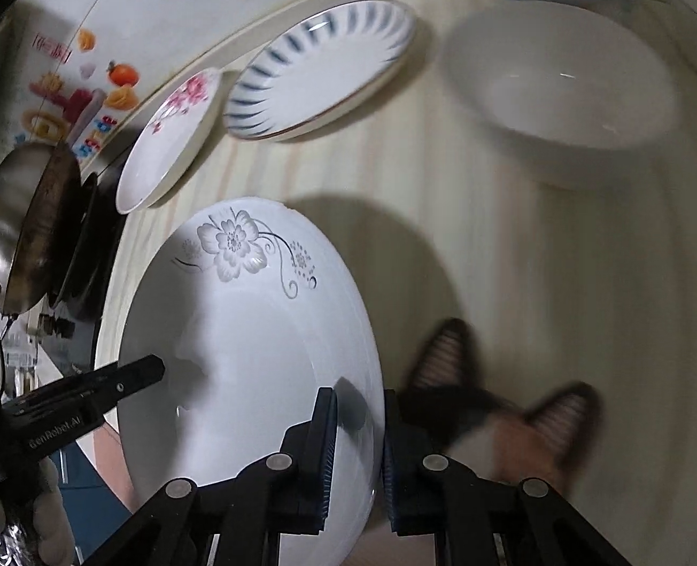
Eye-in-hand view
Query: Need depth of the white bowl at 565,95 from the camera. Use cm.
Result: Looks like 13.5 centimetres.
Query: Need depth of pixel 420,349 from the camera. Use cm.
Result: Looks like 14.4 centimetres.
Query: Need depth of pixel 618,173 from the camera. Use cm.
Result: Looks like 11.4 centimetres.
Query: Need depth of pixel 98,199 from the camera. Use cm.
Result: Looks like 38.3 centimetres.
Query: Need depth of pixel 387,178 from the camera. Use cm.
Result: Looks like 17.6 centimetres.
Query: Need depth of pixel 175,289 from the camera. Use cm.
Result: Looks like 18.5 centimetres.
